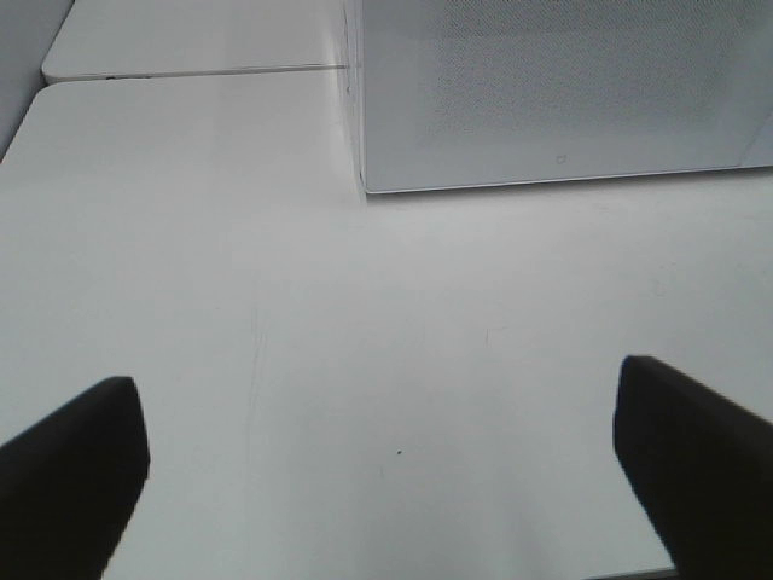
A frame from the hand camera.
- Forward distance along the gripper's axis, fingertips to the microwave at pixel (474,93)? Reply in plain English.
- That'd be 36.2 cm.
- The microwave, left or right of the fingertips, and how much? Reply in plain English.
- Around 7.3 cm right.
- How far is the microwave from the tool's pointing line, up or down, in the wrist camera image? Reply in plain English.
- Shift 3.3 cm up to line up.
